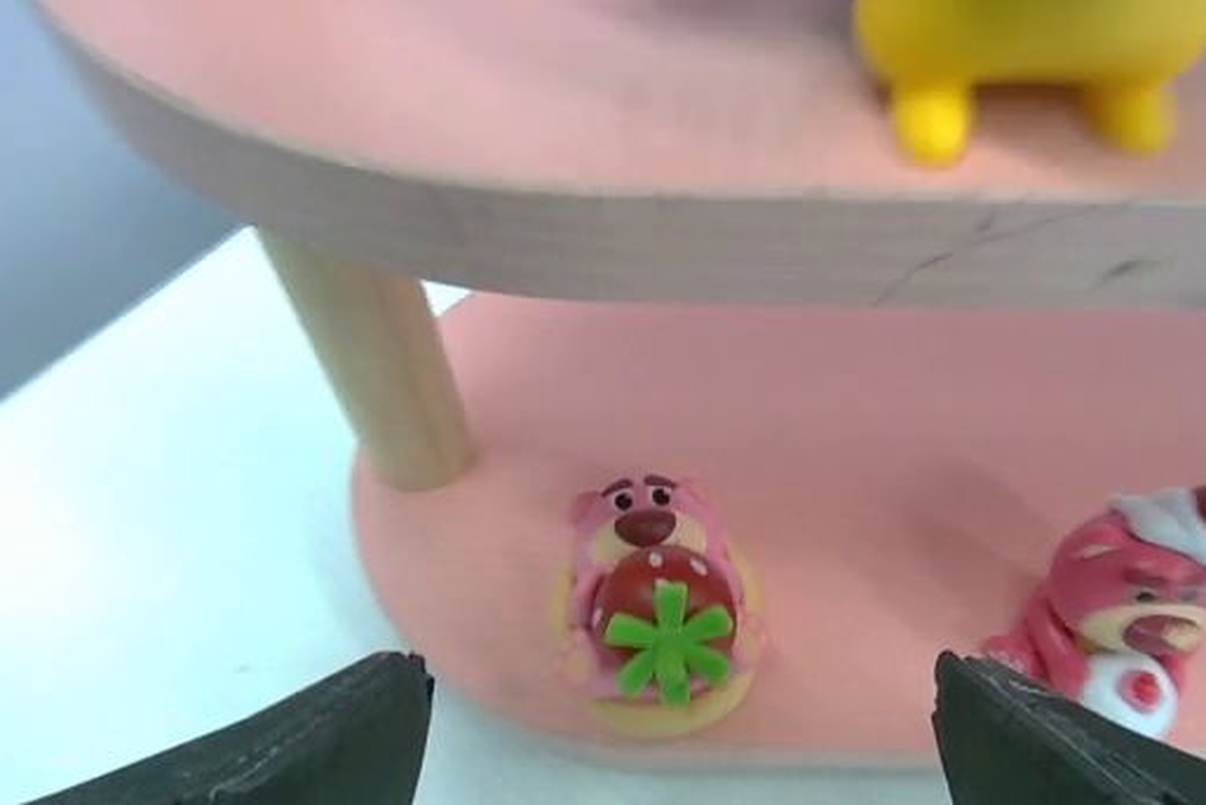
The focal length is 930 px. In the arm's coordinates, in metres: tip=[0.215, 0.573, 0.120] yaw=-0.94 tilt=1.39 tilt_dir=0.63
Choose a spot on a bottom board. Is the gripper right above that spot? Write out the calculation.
Bottom board: pixel (902, 463)
Going straight down, the gripper lands at: (674, 801)
Gap right in the image ≈ 0.067 m
Gap up in the image ≈ 0.091 m
Image right, in the arm's axes = (cos(yaw), sin(yaw)) = (cos(-0.94), sin(-0.94)) = (0.590, -0.808)
Image up, in the arm's axes = (-sin(yaw), cos(yaw)) = (0.808, 0.590)
Move = gap right × image right + gap up × image up = 0.067 × (0.590, -0.808) + 0.091 × (0.808, 0.590) = (0.113, 0.000) m
New position = tip + move = (0.215, 0.573) + (0.113, 0.000) = (0.328, 0.573) m
Length of the move = √(0.113² + 0.000²) = 0.113 m
Lined up (within 0.02 m)? 0.113 ≥ 0.02, so no
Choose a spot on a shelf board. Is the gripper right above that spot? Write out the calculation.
Shelf board: pixel (599, 130)
Going straight down, the gripper lands at: (674, 801)
Gap right in the image ≈ -0.005 m
Gap up in the image ≈ 0.017 m
Image right, in the arm's axes = (cos(yaw), sin(yaw)) = (cos(-0.94), sin(-0.94)) = (0.590, -0.808)
Image up, in the arm's axes = (-sin(yaw), cos(yaw)) = (0.808, 0.590)
Move = gap right × image right + gap up × image up = -0.005 × (0.590, -0.808) + 0.017 × (0.808, 0.590) = (0.011, 0.014) m
New position = tip + move = (0.215, 0.573) + (0.011, 0.014) = (0.226, 0.587) m
Length of the move = √(0.011² + 0.014²) = 0.018 m
Lined up (within 0.02 m)? 0.018 < 0.02, so yes
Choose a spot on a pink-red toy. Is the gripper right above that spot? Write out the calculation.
Pink-red toy: pixel (1129, 594)
Going straight down, the gripper lands at: (674, 801)
Gap right in the image ≈ 0.097 m
Gap up in the image ≈ 0.026 m
Image right, in the arm's axes = (cos(yaw), sin(yaw)) = (cos(-0.94), sin(-0.94)) = (0.590, -0.808)
Image up, in the arm's axes = (-sin(yaw), cos(yaw)) = (0.808, 0.590)
Move = gap right × image right + gap up × image up = 0.097 × (0.590, -0.808) + 0.026 × (0.808, 0.590) = (0.078, -0.063) m
New position = tip + move = (0.215, 0.573) + (0.078, -0.063) = (0.293, 0.510) m
Length of the move = √(0.078² + (-0.063)²) = 0.100 m
Lined up (within 0.02 m)? 0.100 ≥ 0.02, so no
